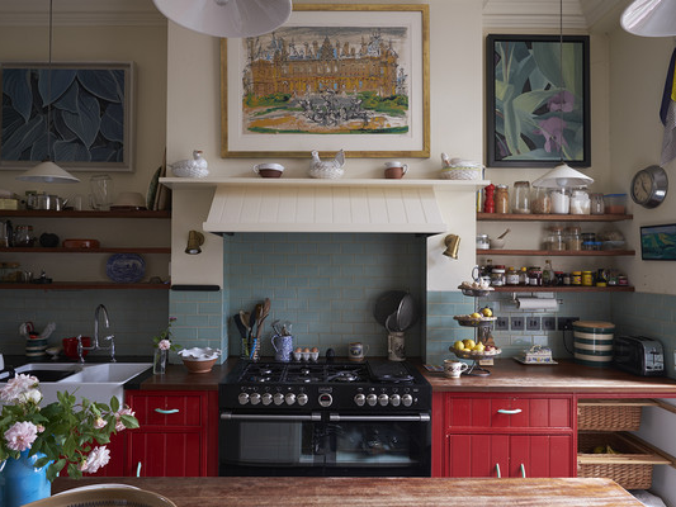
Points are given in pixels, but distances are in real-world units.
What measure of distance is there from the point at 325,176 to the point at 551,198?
1.83 metres

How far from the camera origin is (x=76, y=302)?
3803 millimetres

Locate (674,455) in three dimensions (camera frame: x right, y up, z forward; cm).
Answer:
(216, -130, 313)

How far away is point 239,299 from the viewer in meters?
3.82

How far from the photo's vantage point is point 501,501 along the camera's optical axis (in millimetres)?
1619

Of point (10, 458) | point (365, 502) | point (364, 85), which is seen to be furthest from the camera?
point (364, 85)

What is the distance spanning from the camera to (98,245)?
12.1 feet

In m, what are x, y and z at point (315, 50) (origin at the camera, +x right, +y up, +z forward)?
(-0.17, 1.49, 3.48)

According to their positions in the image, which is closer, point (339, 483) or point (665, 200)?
point (339, 483)

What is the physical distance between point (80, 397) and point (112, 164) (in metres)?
1.87

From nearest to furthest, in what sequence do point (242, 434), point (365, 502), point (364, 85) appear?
1. point (365, 502)
2. point (242, 434)
3. point (364, 85)

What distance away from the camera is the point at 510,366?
3567 mm

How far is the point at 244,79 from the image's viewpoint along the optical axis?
3.45m

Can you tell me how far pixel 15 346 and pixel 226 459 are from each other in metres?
2.14

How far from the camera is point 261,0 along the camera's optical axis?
4.54 feet

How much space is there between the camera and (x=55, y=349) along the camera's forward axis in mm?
3654

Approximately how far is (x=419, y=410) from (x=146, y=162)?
2.84 meters

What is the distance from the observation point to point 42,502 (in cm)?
126

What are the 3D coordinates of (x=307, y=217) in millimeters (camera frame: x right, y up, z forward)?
(-203, 240, 3158)

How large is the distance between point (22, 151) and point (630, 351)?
4.87 m

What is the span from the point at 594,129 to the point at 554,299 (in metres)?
1.45

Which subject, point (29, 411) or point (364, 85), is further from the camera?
point (364, 85)

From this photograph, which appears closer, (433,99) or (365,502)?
(365,502)
